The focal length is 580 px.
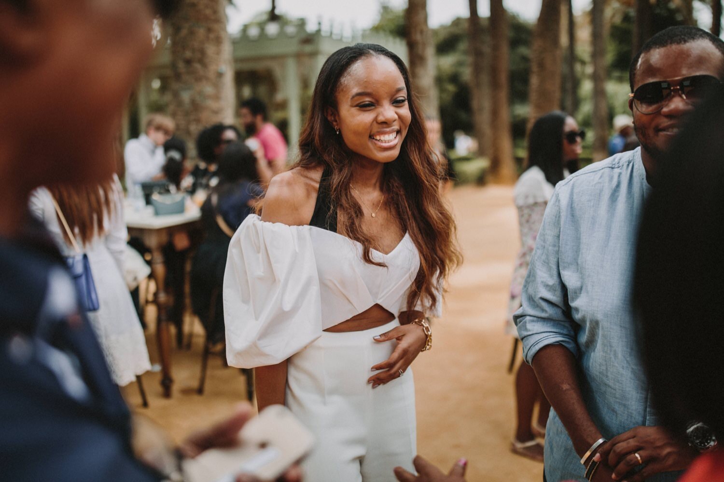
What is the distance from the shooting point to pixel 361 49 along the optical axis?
2.14 meters

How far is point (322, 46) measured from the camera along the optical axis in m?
14.4

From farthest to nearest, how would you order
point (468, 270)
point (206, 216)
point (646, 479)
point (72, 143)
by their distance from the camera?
1. point (468, 270)
2. point (206, 216)
3. point (646, 479)
4. point (72, 143)

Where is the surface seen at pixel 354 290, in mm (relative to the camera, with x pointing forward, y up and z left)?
(2029, -174, 26)

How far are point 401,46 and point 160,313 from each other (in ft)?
54.2

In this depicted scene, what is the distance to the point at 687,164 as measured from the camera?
88cm

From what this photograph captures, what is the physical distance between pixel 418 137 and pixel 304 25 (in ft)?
42.8

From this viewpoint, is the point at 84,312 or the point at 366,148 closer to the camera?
the point at 84,312

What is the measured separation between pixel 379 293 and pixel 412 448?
0.57m

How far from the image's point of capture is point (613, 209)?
5.58 feet

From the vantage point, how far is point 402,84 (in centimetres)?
218

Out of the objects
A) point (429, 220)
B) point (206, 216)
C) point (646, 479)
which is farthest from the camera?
point (206, 216)

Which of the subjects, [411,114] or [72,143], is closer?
[72,143]

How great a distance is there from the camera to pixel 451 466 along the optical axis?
12.3ft

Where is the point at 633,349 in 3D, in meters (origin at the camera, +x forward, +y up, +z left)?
(1.56, -0.29, -0.73)

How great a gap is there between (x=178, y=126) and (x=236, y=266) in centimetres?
673

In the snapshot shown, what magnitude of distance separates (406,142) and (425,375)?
323 centimetres

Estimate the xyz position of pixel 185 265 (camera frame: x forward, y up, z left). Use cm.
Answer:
(590, -25, 178)

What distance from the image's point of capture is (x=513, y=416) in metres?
4.42

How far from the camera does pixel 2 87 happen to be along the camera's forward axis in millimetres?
579

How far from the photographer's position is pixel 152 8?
26.5 inches

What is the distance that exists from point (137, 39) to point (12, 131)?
6.5 inches

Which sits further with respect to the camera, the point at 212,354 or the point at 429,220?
the point at 212,354
